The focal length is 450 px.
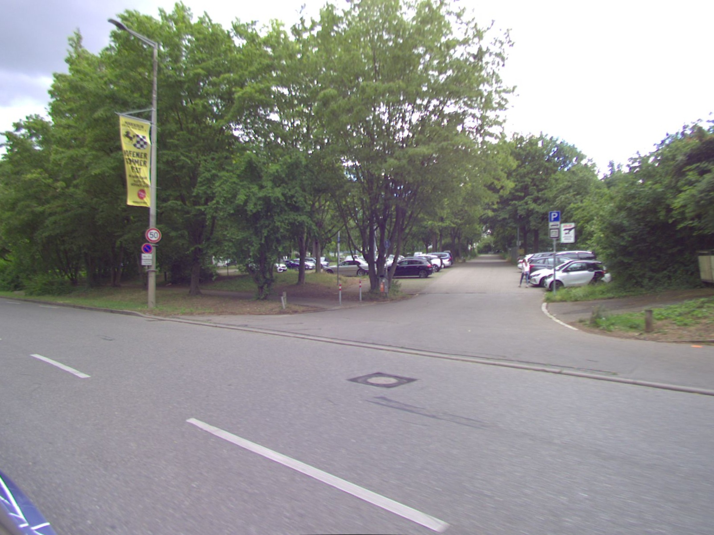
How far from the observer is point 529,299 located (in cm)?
1887

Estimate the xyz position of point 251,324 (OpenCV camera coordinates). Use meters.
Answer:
(-3.26, 1.71, 13.68)

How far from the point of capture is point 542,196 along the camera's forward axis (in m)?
44.5

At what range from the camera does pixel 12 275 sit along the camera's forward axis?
40461 millimetres

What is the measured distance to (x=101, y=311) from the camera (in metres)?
19.7

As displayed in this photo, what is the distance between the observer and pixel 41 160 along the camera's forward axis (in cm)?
2619

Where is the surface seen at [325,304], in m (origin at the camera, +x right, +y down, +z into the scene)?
(-1.41, 1.59, 19.86)

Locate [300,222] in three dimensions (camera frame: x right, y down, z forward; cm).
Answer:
(-225, -176, 1775)

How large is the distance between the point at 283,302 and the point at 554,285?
13219 mm

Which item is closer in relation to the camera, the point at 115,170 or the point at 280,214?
the point at 280,214

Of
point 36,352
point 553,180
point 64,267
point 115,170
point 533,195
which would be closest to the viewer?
point 36,352

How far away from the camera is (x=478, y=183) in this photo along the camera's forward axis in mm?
23862

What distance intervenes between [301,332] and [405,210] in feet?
38.9

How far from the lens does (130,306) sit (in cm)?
2008

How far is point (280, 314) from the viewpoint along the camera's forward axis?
16997 millimetres

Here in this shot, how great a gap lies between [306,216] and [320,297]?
6.40 m

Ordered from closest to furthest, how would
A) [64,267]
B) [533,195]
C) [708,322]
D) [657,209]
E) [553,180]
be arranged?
[708,322]
[657,209]
[64,267]
[553,180]
[533,195]

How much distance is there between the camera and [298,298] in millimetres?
22876

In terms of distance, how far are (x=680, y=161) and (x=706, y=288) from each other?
13.9ft

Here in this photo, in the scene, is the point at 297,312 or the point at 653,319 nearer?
the point at 653,319

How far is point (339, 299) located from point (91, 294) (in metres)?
18.8

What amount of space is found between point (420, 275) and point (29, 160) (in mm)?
25943
